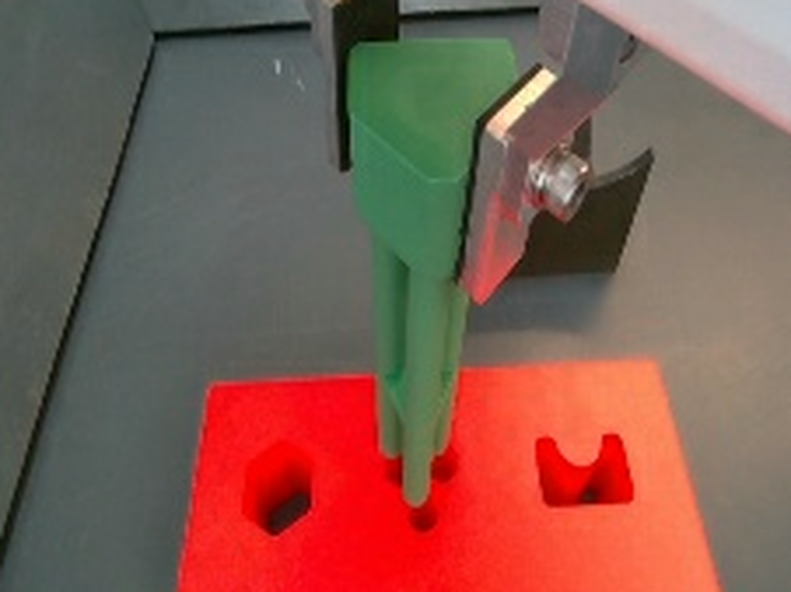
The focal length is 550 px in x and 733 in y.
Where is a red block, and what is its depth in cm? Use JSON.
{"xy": [558, 569], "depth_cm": 23.1}
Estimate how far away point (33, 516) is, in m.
0.305
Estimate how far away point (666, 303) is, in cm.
35.0
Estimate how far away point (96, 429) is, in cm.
32.8
